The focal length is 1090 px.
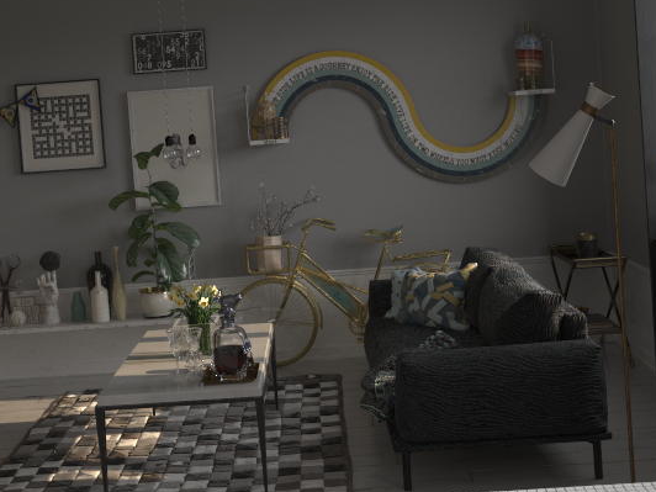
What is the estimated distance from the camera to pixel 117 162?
731 centimetres

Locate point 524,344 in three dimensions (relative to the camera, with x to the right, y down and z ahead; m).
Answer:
(0.85, 0.42, 4.85)

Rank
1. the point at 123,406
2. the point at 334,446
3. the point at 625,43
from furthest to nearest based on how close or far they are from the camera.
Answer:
the point at 625,43 → the point at 334,446 → the point at 123,406

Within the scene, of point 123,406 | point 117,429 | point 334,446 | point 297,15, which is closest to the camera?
point 123,406

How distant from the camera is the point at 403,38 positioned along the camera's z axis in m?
7.25

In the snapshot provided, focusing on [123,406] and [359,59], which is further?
[359,59]

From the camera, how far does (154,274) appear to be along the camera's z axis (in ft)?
24.3

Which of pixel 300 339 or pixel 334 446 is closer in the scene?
pixel 334 446

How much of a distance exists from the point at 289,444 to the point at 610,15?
135 inches

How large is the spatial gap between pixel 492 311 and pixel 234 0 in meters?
3.05

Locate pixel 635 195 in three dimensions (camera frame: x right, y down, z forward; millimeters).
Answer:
(1876, -315, 6757)

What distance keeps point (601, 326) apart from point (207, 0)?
3.28 meters

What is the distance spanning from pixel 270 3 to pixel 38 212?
6.96 feet

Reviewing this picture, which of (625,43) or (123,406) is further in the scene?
(625,43)

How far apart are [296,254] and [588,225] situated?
6.46ft

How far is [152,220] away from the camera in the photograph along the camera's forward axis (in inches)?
290

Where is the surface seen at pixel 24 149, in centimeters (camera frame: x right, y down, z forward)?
(-206, -65, 727)

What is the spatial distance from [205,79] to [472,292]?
244cm

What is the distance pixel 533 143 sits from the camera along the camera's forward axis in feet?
24.1

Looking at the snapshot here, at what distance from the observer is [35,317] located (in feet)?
24.0

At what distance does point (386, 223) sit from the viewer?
739cm

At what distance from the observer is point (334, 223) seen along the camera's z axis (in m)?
7.37

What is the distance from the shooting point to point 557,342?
15.9 ft
